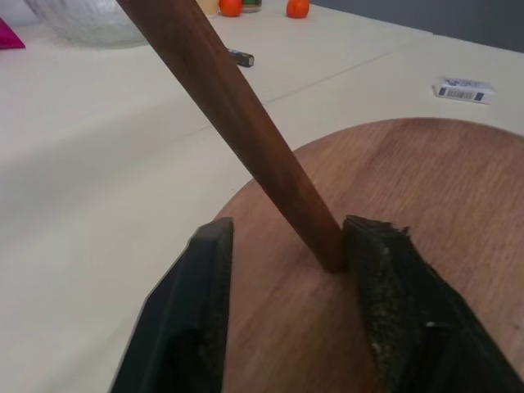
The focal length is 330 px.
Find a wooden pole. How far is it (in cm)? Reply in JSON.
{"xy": [175, 26], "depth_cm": 6.2}
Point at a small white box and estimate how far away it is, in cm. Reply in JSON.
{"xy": [446, 88], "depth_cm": 33.2}
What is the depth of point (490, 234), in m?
0.104
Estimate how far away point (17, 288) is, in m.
0.148
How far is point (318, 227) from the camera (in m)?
0.090
